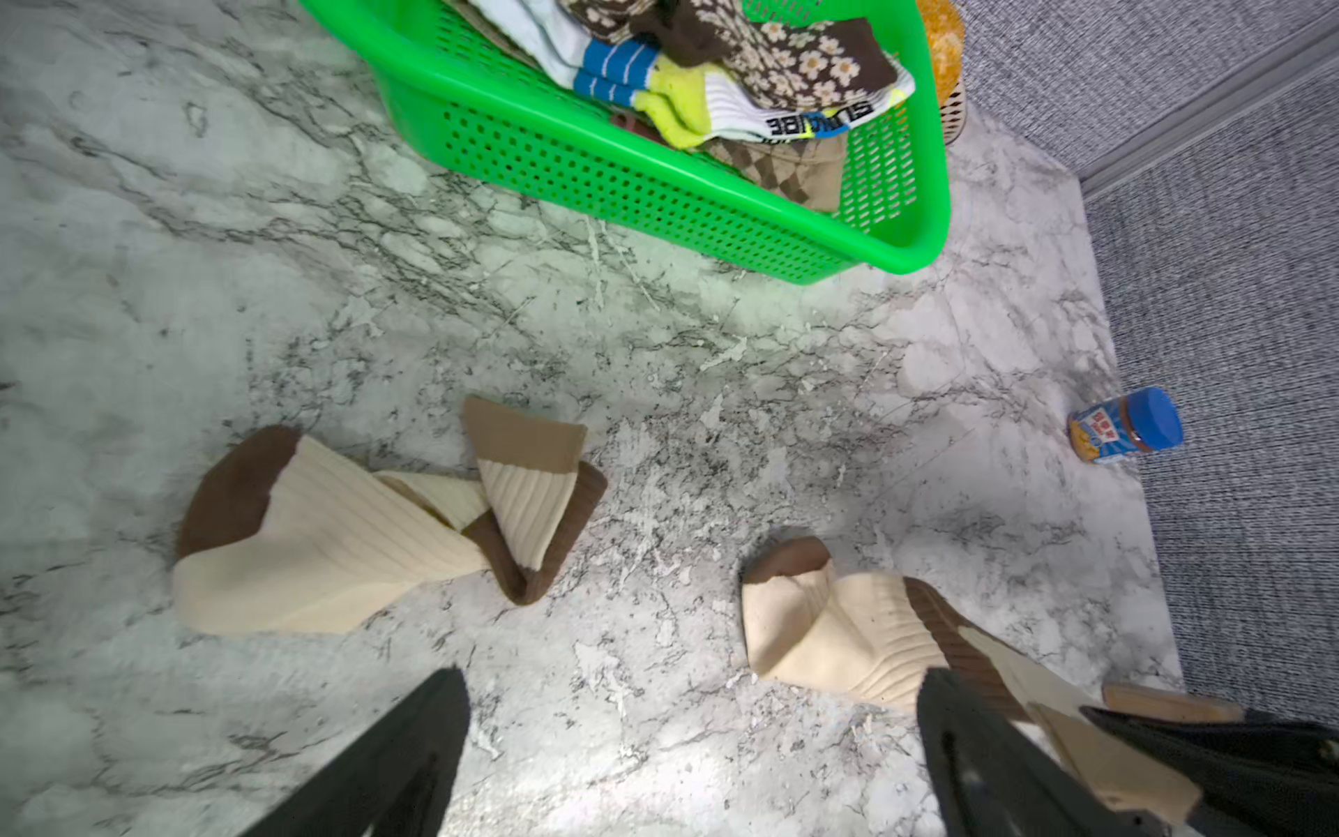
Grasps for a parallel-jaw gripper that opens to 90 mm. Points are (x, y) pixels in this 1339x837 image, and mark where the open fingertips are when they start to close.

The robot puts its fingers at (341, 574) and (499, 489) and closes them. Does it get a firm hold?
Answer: No

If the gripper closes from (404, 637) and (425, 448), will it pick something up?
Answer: Yes

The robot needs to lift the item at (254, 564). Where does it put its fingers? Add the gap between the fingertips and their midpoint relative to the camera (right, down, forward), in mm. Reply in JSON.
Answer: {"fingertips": [[424, 452], [426, 613]], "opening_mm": 69, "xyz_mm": [-120, 45, 217]}

